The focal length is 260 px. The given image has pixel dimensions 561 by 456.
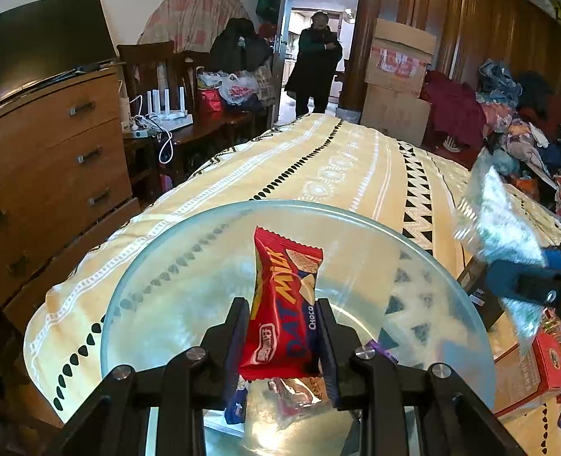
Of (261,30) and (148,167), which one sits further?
(261,30)

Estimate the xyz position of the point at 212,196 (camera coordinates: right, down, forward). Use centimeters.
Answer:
(-14.0, -6.5, 51.1)

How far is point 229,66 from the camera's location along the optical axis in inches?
62.23

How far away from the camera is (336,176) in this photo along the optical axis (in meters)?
0.679

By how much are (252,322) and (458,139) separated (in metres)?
1.777

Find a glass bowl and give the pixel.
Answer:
[152,263]

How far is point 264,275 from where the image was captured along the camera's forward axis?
12.3cm

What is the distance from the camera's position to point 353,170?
732 mm

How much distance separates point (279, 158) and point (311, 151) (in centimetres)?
14.3

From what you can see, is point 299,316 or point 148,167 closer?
point 299,316

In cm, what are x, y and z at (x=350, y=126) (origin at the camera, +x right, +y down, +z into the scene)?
(34.1, -49.6, 114.6)

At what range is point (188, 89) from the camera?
149.2cm

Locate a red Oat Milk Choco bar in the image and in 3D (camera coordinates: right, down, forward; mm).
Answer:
(285, 309), at (2, 35, 108)

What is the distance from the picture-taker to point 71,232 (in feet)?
2.474

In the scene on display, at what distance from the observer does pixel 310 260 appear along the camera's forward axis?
0.139 m

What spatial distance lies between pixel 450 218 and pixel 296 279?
2.258 ft

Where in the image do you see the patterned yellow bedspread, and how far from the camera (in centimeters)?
[326,163], 73.1 centimeters

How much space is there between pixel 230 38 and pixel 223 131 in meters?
0.901

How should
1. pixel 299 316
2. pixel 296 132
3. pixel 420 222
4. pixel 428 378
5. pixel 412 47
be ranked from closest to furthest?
pixel 428 378
pixel 299 316
pixel 420 222
pixel 296 132
pixel 412 47

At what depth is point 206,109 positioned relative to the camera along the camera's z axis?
1.597m
